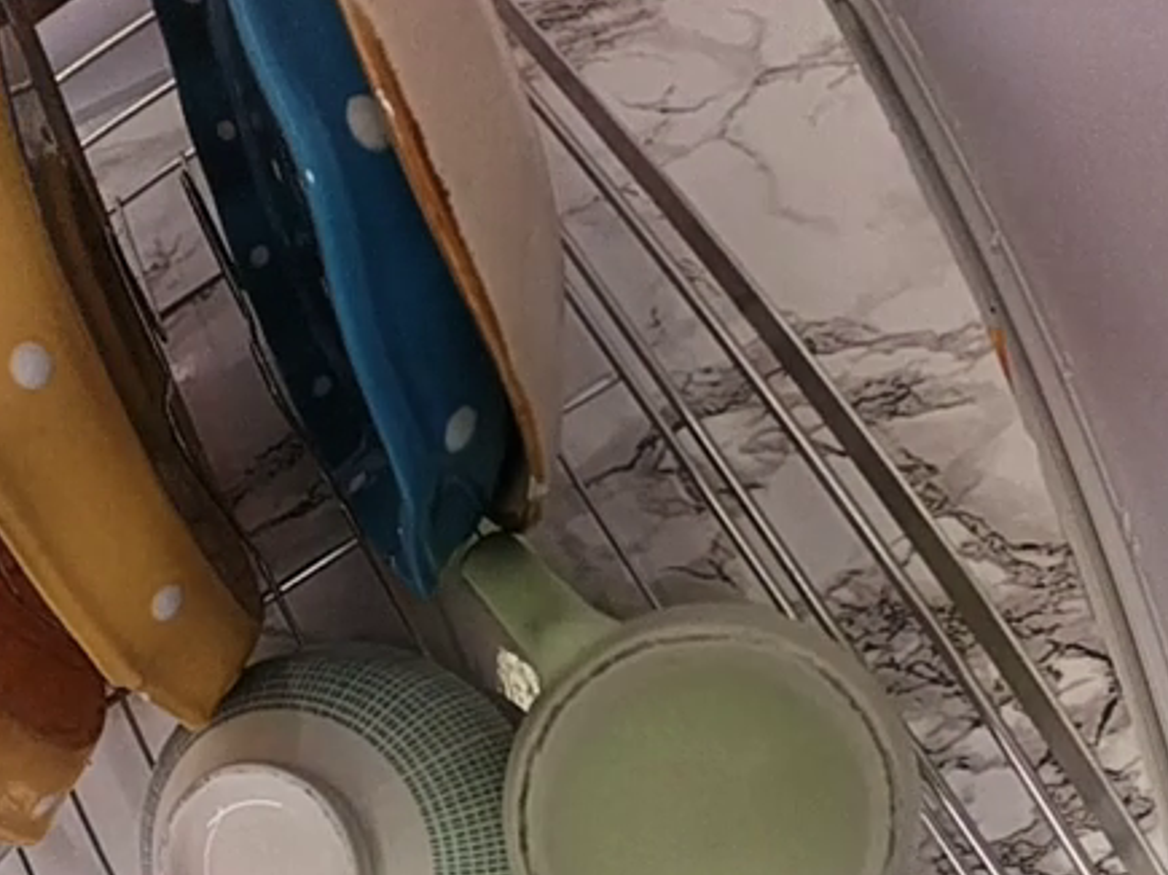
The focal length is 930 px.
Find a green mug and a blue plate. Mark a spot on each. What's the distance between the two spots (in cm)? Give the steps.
Green mug: at (710, 779), depth ≈ 12.9 cm
Blue plate: at (310, 186), depth ≈ 10.8 cm
Difference across the image ≈ 9.5 cm
Depth difference = 12.9 − 10.8 = 2.1 cm
Straight-line distance = √(difference across the image² + depth difference²) = √(9.5² + 2.1²) = 9.7 cm
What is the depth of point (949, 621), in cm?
26.2
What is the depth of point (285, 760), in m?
0.18
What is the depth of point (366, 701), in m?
0.20
